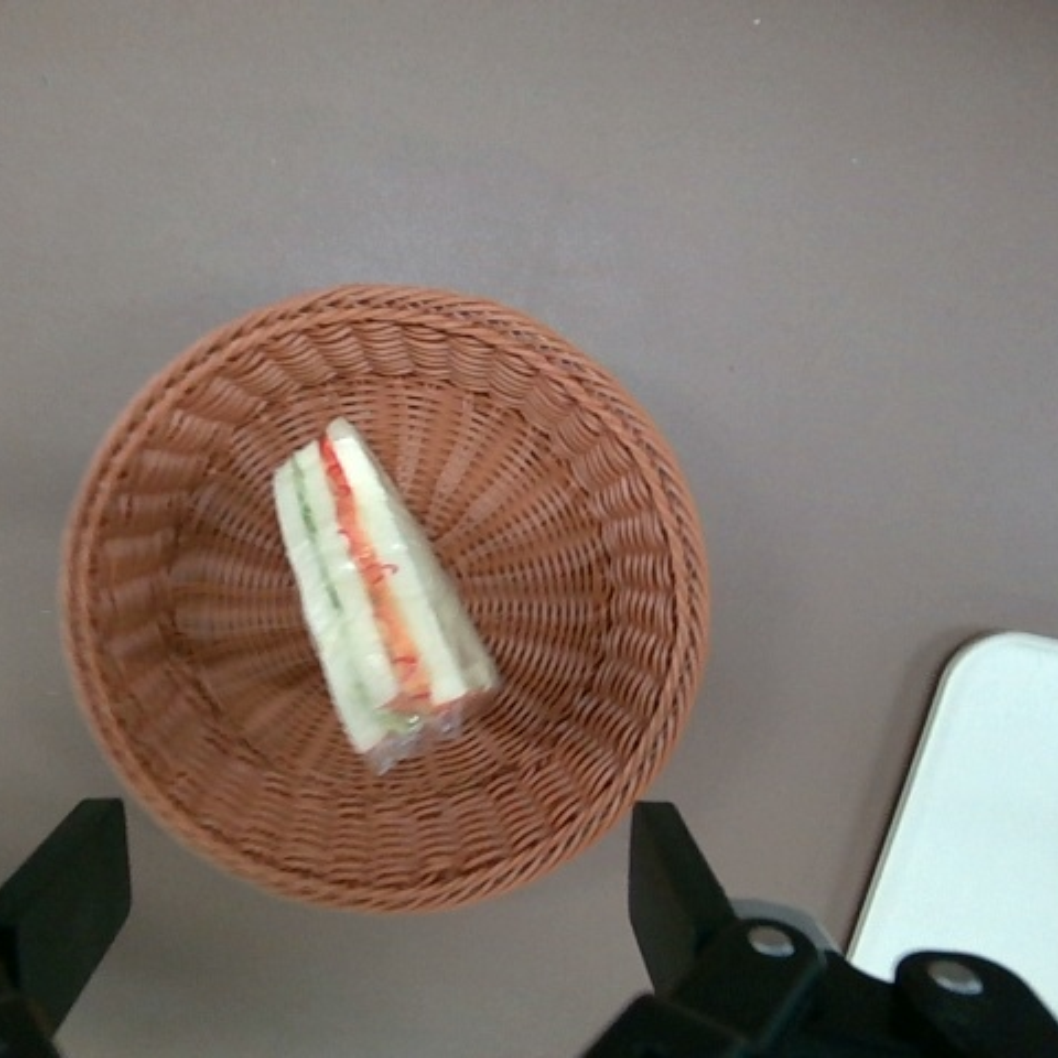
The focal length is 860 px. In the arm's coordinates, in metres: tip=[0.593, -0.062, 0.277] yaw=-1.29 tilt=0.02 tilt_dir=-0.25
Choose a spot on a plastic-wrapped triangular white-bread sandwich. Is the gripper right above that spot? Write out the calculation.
Plastic-wrapped triangular white-bread sandwich: at (402, 651)
Spot straight below the gripper: (410, 611)
Gap right in the image ≈ -0.003 m
Gap up in the image ≈ -0.014 m
Image right, in the arm's axes = (cos(yaw), sin(yaw)) = (cos(-1.29), sin(-1.29)) = (0.277, -0.961)
Image up, in the arm's axes = (-sin(yaw), cos(yaw)) = (0.961, 0.277)
Move = gap right · image right + gap up · image up = -0.003 · (0.277, -0.961) + (-0.014) · (0.961, 0.277) = (-0.014, -0.001) m
New position = tip + move = (0.593, -0.062) + (-0.014, -0.001) = (0.579, -0.063) m
Distance to move = √((-0.014)² + (-0.001)²) = 0.014 m
Lined up (within 0.02 m)? 0.014 < 0.02, so yes
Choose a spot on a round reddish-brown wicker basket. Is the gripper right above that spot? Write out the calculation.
Round reddish-brown wicker basket: at (543, 486)
Spot straight below the gripper: (410, 611)
Gap right in the image ≈ 0.064 m
Gap up in the image ≈ 0.040 m
Image right, in the arm's axes = (cos(yaw), sin(yaw)) = (cos(-1.29), sin(-1.29)) = (0.277, -0.961)
Image up, in the arm's axes = (-sin(yaw), cos(yaw)) = (0.961, 0.277)
Move = gap right · image right + gap up · image up = 0.064 · (0.277, -0.961) + 0.040 · (0.961, 0.277) = (0.056, -0.050) m
New position = tip + move = (0.593, -0.062) + (0.056, -0.050) = (0.649, -0.112) m
Distance to move = √(0.056² + (-0.050)²) = 0.075 m
Lined up (within 0.02 m)? 0.075 ≥ 0.02, so no
